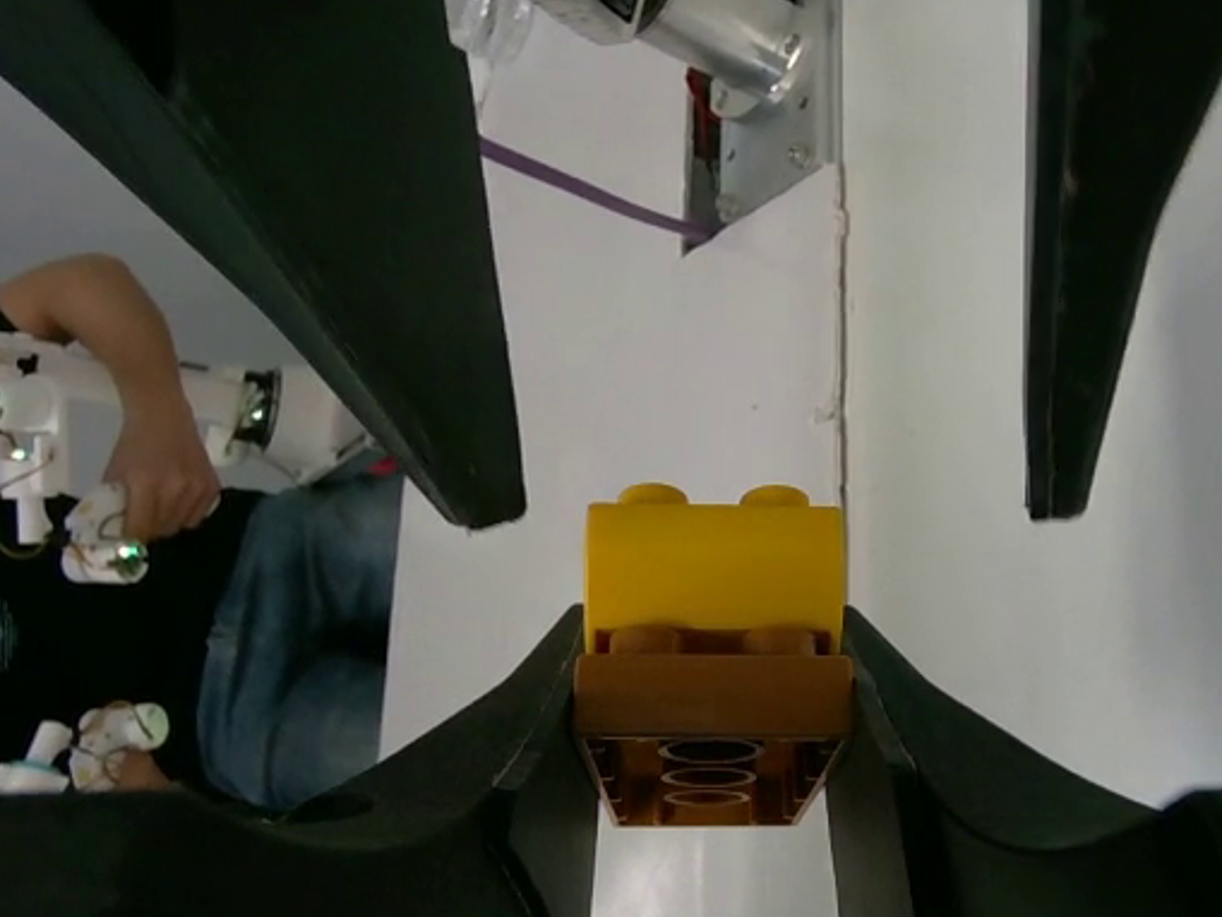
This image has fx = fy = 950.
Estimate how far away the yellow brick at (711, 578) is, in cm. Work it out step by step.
Actual span ≈ 3.1 cm
Edge pixels: (584, 578), (843, 578)
Span in pixels = 843 - 584 = 259 px
Depth = focal length × actual span / span in pixels = 950 × 3.1 / 259 = 11.4 cm
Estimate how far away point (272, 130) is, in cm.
8.9
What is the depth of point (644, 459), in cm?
55.0
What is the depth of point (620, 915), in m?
0.498
